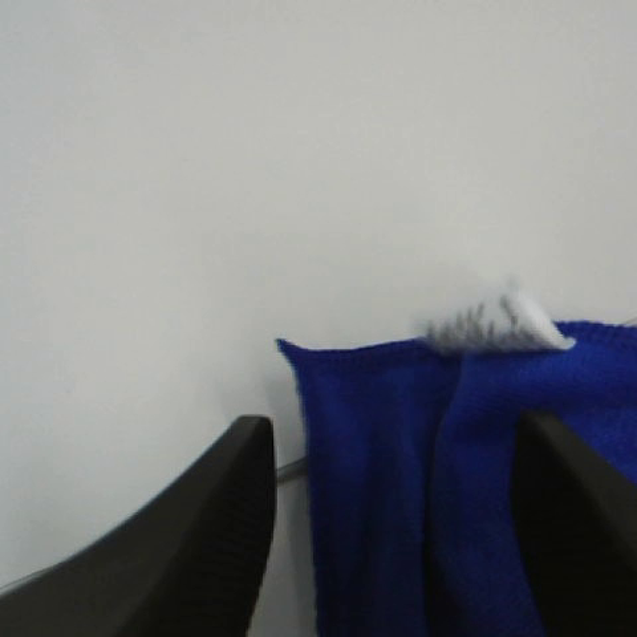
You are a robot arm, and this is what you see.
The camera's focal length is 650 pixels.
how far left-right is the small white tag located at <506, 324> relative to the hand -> 34 mm right.
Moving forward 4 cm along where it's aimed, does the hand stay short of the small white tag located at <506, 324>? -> Yes.
